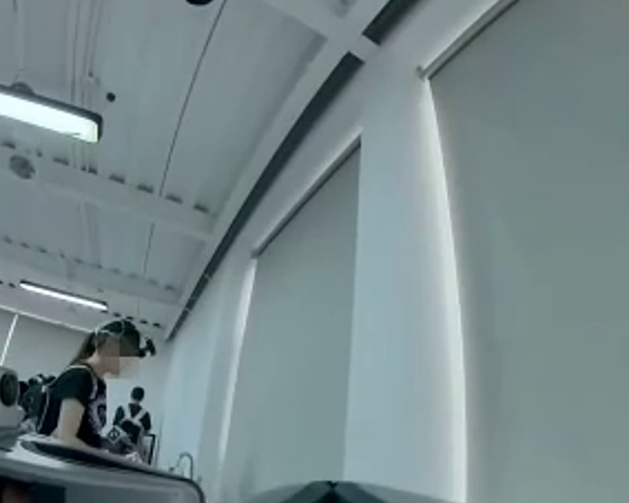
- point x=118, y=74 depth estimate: 5.5 ft
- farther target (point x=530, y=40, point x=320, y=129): Point x=320, y=129
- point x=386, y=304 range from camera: 2.5 ft
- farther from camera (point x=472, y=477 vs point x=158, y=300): Point x=158, y=300
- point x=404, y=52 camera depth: 4.0 ft
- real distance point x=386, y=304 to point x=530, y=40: 2.9 ft
